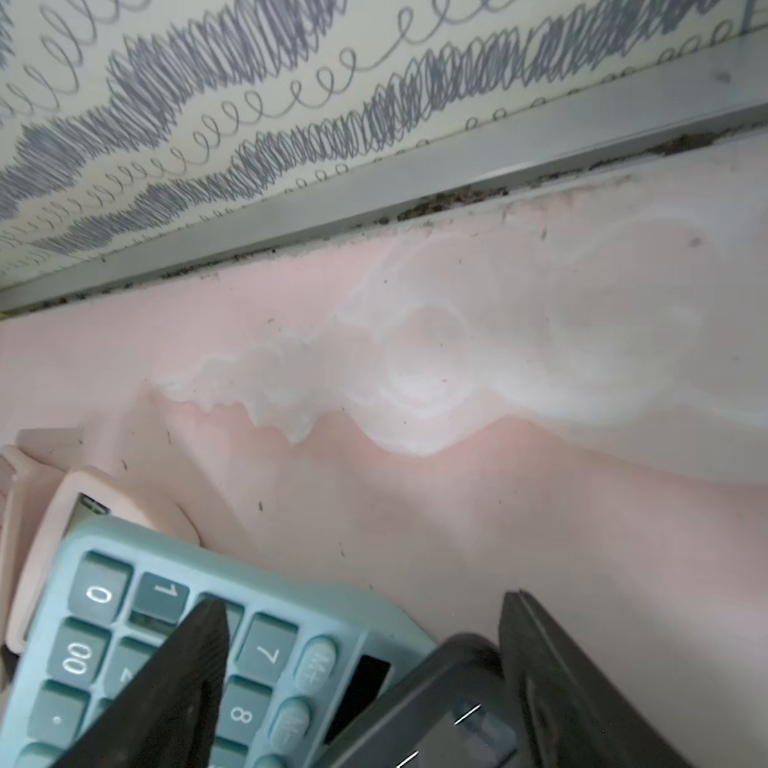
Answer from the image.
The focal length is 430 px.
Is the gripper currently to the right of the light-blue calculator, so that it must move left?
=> yes
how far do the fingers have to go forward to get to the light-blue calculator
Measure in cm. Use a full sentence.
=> Along the gripper's pointing direction, the light-blue calculator lies ahead of the fingertips by 1.8 cm.
